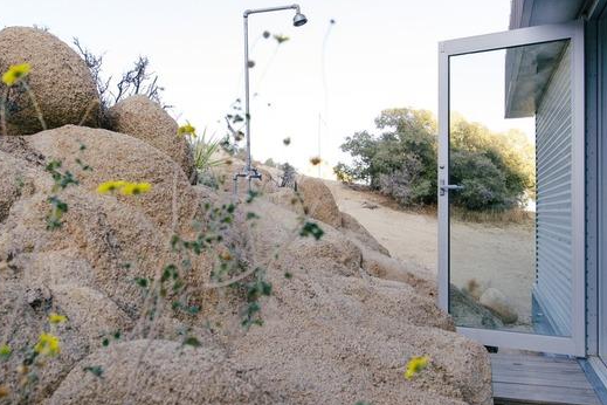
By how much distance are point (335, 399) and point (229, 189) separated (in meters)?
4.12

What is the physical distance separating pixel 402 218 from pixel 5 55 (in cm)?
461

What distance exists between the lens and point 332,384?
2.41 meters

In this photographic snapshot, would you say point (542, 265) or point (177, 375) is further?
point (542, 265)

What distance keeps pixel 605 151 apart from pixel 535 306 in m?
1.26

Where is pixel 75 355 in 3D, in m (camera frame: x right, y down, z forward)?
(-0.83, 0.55, 2.07)

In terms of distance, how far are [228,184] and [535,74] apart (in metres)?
3.25

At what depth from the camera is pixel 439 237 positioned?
4.73 m

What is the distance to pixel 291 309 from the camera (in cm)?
304

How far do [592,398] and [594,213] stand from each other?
4.46 ft

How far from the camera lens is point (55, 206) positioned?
1.47m

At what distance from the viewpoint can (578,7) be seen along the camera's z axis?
4.29 meters

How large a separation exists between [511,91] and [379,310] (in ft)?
7.60

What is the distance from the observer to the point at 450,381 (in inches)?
109

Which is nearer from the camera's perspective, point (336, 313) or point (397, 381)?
point (397, 381)

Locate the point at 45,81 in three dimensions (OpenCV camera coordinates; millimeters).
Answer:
(-1720, -804, 3818)

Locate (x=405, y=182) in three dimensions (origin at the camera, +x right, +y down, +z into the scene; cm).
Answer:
(109, -22, 622)

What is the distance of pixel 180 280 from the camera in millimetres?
1709

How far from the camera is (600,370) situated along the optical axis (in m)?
3.82

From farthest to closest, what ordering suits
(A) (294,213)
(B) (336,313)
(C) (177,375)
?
(A) (294,213) → (B) (336,313) → (C) (177,375)

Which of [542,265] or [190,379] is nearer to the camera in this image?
[190,379]

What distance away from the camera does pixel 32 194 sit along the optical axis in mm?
2993

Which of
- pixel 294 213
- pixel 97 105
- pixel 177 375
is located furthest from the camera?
pixel 294 213
